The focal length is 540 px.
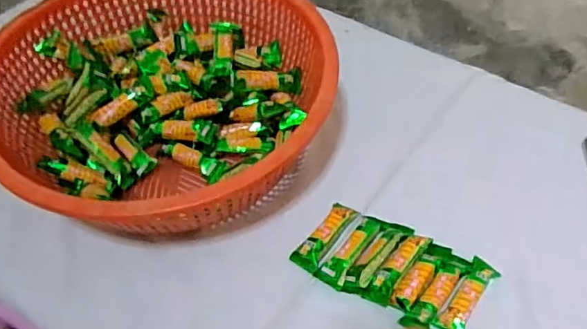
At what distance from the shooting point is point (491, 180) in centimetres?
62.3

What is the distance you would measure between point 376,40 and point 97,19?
372 mm

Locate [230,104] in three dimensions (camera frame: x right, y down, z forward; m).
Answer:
(-0.073, -0.071, 0.664)

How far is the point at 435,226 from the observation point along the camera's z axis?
0.59 metres

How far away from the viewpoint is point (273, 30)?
684mm

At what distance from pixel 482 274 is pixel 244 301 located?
23.9 cm

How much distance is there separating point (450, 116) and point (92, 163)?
0.43 meters

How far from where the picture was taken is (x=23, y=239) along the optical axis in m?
0.59

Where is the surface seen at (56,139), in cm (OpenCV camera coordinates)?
(-24.9, -2.5, 59.7)

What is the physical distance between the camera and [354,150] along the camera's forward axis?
25.54 inches

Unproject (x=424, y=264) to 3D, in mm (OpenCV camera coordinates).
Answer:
(133, 101, 528)

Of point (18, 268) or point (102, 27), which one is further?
point (102, 27)

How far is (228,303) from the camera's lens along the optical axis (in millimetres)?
531

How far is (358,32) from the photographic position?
2.630 ft

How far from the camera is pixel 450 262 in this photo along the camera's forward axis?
1.740 ft

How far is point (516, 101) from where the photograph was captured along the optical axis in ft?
2.25

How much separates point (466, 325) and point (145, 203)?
0.32m

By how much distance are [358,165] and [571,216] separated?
24.6 centimetres

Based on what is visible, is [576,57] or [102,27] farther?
[576,57]

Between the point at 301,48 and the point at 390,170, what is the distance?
18.3 cm

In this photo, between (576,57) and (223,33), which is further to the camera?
(576,57)

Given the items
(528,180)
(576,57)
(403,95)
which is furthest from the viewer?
(576,57)

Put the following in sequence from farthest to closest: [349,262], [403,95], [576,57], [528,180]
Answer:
[576,57], [403,95], [528,180], [349,262]
